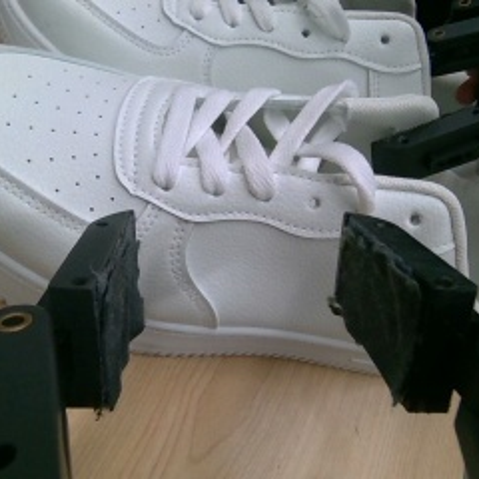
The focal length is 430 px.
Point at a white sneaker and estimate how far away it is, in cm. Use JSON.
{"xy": [52, 142], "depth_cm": 14.3}
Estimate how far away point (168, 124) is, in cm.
14.5
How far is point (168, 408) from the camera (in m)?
0.176
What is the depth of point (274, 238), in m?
0.145
